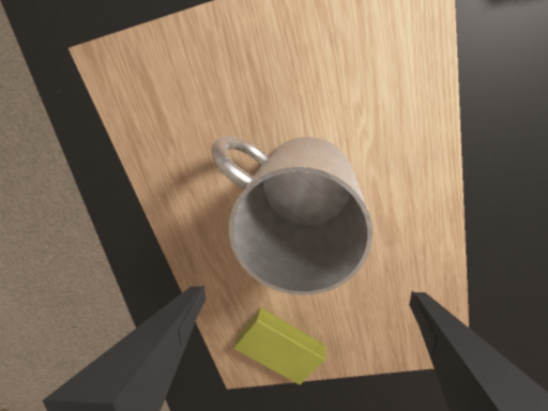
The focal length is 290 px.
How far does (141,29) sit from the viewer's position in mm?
251

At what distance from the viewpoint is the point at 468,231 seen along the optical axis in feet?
0.889

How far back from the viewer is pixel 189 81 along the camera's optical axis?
0.260 metres

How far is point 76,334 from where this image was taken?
1.669 meters

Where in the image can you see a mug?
(297, 215)

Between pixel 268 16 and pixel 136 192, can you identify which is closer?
pixel 268 16

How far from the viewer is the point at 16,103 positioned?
1208mm

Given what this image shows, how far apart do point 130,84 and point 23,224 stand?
1.548 metres

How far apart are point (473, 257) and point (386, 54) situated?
0.702 ft

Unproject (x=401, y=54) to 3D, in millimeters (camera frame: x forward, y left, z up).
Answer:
(225, -103, 122)

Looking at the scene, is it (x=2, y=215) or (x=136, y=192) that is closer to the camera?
(x=136, y=192)

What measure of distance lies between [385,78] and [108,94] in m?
0.244

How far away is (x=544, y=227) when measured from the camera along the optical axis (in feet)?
0.845

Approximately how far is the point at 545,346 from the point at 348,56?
382 mm

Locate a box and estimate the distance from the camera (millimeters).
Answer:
(280, 346), 333 millimeters

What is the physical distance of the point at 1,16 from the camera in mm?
1093

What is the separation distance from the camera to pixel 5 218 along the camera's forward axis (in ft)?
4.706

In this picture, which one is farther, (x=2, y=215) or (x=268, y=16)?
(x=2, y=215)

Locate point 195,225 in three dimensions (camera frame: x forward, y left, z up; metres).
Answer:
(0.315, 0.080, -0.020)
